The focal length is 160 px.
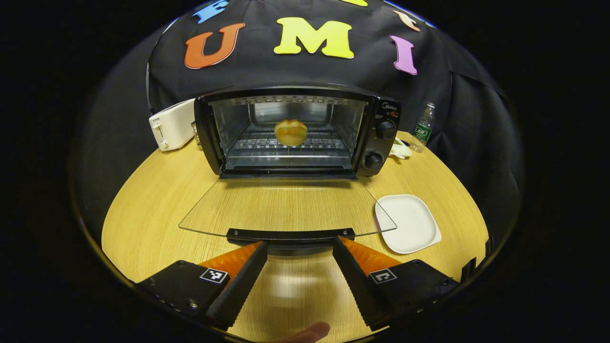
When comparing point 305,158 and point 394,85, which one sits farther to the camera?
point 394,85

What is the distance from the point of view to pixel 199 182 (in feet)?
0.914

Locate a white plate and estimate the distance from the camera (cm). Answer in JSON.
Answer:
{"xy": [407, 224], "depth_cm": 20.2}

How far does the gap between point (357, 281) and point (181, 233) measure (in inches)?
10.50

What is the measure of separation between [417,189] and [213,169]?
1.438 feet

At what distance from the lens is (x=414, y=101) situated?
0.518 meters

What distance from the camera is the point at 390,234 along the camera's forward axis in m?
0.190

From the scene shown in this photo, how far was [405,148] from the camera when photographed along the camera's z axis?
15.27 inches

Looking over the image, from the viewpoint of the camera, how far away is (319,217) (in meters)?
0.226

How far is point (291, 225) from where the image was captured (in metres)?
0.214

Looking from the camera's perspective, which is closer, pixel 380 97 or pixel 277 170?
pixel 380 97

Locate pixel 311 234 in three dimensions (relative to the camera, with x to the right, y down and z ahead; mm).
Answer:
(10, 75, 155)

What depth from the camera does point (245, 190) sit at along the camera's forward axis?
26.8cm

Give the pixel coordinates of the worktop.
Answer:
(147,209)

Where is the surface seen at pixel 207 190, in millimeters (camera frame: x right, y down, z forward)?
(-190, 37, 262)

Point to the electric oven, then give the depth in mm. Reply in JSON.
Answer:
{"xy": [371, 143], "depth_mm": 228}

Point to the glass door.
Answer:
(286,207)

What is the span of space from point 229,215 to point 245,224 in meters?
0.036

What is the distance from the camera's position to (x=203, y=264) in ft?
0.244

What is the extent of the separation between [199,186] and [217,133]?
5.49 inches

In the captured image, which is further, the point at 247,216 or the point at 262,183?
the point at 262,183
